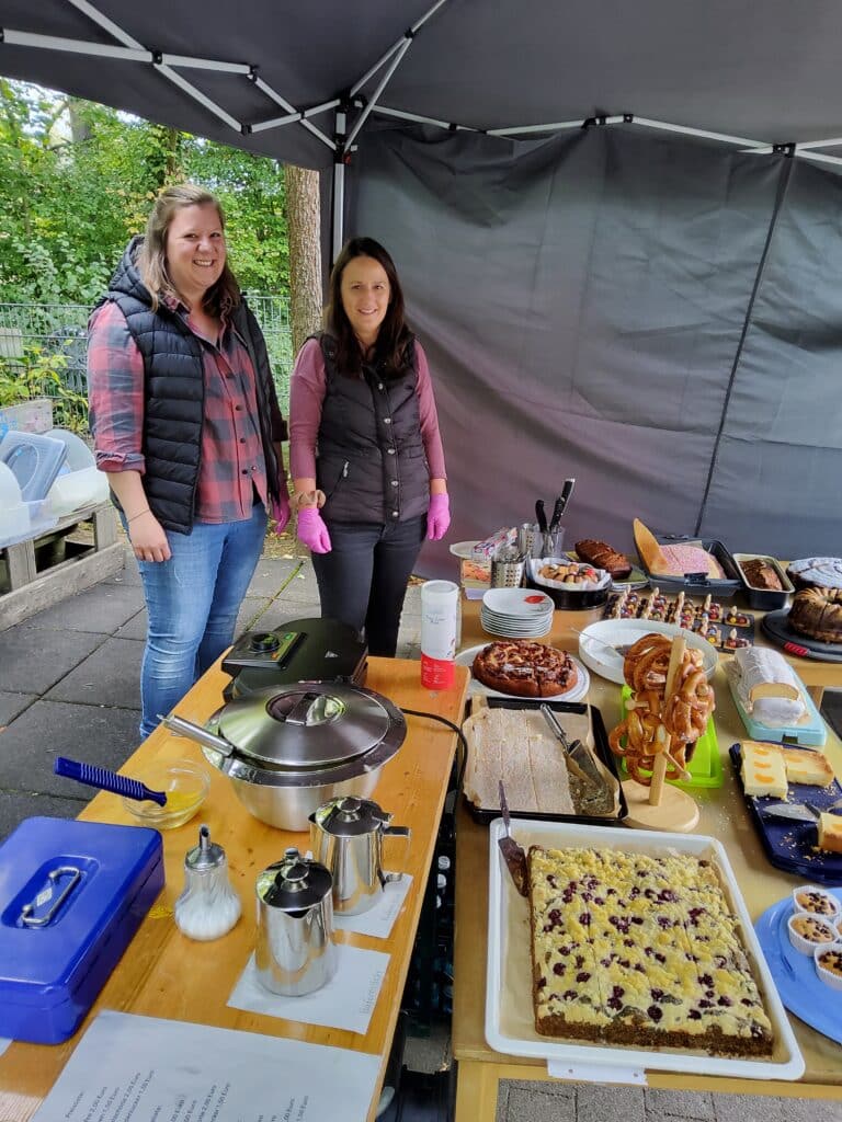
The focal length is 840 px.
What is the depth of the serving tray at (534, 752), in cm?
165.2
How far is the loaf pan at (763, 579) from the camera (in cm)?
244.8
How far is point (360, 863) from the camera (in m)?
0.992
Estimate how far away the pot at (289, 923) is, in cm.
93.9
